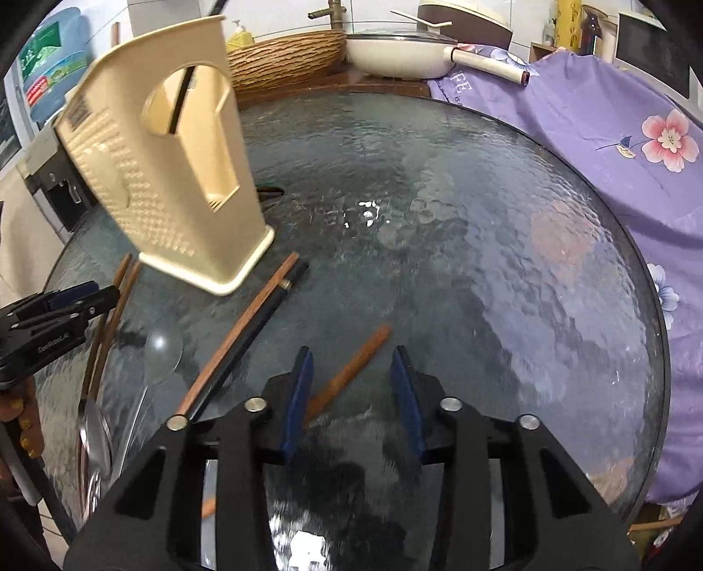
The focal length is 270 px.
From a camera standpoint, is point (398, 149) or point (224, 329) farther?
point (398, 149)

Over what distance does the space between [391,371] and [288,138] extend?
1.038 ft

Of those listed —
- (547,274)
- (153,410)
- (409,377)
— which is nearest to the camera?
(409,377)

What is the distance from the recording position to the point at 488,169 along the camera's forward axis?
240mm

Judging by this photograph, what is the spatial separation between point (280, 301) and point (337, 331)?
0.127 feet

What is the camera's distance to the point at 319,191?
0.226 m

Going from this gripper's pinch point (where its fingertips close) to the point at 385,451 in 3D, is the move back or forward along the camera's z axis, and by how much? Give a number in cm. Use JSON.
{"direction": "back", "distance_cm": 2.2}

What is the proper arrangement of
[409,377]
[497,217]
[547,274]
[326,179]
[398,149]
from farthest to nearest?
[398,149] → [326,179] → [497,217] → [547,274] → [409,377]

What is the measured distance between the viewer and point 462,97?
1.532ft

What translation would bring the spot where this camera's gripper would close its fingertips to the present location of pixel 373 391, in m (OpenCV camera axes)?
(0.010, 0.016, -0.004)

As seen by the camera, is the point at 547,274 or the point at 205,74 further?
the point at 547,274

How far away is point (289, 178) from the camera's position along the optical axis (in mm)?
246

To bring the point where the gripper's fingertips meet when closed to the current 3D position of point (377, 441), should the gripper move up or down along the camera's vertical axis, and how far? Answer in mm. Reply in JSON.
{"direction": "down", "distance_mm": 37}

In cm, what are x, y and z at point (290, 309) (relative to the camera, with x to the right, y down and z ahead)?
(-3.6, 1.5, 15.6)

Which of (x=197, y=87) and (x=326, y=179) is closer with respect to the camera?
(x=197, y=87)

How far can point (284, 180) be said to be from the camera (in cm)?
24.4

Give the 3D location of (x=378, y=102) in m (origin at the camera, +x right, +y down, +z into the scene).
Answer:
(0.048, -0.319, 0.397)

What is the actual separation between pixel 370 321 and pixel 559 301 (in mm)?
131

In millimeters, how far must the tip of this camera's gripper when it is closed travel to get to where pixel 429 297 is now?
59

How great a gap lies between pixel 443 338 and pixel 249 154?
307mm

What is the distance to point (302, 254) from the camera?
0.596ft

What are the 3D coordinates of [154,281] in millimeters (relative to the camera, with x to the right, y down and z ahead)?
(-162, -2, 180)

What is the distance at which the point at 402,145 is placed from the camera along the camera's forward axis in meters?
0.274

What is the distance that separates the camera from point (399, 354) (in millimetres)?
113

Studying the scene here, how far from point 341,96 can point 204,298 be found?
467mm

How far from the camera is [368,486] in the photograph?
97 millimetres

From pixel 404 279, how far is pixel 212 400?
133mm
